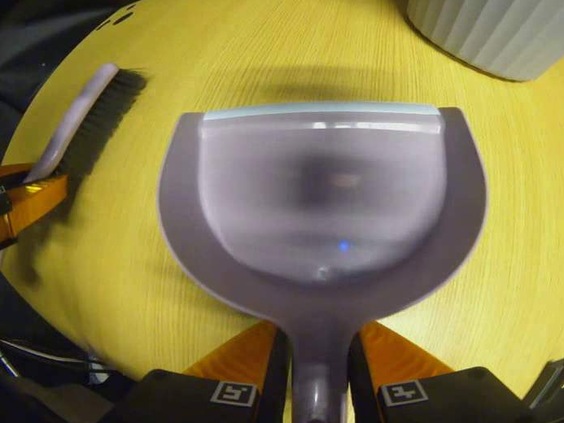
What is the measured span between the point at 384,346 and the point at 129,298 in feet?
0.677

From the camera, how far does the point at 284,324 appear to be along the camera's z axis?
0.399 feet

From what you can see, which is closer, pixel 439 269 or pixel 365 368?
pixel 365 368

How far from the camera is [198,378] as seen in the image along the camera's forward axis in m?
0.072

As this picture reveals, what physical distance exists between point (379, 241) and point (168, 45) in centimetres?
35.3

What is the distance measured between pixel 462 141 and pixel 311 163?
0.335ft

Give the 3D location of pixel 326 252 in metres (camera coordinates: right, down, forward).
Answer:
(0.027, 0.029, 0.155)

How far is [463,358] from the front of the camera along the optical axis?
0.424 feet

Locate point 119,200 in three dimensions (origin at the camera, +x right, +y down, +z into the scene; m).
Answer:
(-0.154, -0.011, 0.210)

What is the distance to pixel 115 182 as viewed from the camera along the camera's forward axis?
0.216 m

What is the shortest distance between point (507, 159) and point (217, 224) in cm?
23.3

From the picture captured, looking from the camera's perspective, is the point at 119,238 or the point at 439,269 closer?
the point at 439,269

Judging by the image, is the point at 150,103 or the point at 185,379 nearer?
the point at 185,379

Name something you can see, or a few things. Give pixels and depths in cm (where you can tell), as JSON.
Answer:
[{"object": "broom", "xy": [88, 115]}, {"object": "white ribbed garbage bin", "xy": [500, 5]}, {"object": "lilac dustpan", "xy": [321, 200], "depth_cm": 16.1}]

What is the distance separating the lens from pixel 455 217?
130 mm

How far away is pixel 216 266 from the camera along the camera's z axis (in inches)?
5.90

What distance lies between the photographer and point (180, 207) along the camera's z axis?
0.520ft

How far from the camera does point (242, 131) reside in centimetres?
16.9
